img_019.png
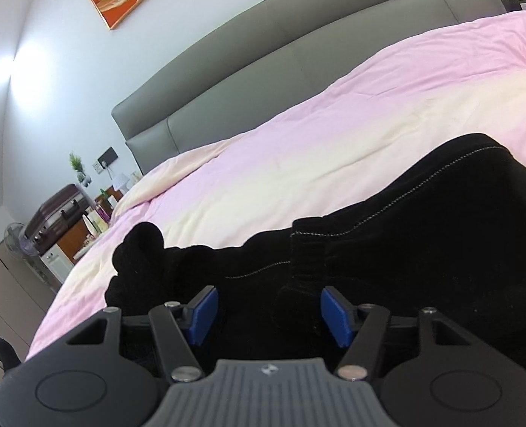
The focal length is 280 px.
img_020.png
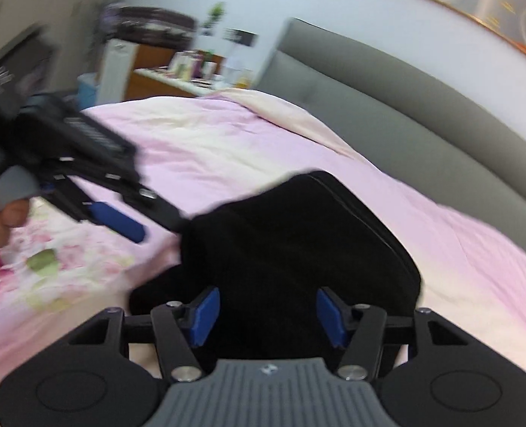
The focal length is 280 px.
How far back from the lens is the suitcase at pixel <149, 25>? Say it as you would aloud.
One hundred fifty-five centimetres.

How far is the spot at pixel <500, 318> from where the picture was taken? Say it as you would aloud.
Forty-six centimetres.

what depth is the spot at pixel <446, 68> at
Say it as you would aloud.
One hundred eight centimetres.

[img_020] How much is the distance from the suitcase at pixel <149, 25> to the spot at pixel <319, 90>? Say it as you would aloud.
One hundred thirty-three centimetres.

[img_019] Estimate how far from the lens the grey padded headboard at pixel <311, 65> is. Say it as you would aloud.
Ninety-three centimetres.

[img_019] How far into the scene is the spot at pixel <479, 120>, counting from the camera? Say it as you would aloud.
Twenty-nine centimetres.

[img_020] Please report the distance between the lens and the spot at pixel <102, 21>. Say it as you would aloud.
Two hundred eight centimetres.

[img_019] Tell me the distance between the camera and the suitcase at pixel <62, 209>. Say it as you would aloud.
One hundred fifty-nine centimetres.

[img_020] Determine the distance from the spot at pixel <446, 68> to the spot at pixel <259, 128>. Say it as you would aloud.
One hundred eight centimetres.

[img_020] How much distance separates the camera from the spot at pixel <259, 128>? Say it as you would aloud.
Eighty-nine centimetres.

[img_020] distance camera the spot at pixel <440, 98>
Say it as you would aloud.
One hundred four centimetres.

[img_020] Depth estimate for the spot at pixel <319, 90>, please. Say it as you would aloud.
One hundred thirty centimetres.

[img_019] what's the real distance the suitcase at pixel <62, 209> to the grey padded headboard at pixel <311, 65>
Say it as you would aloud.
One hundred seventy-six centimetres.

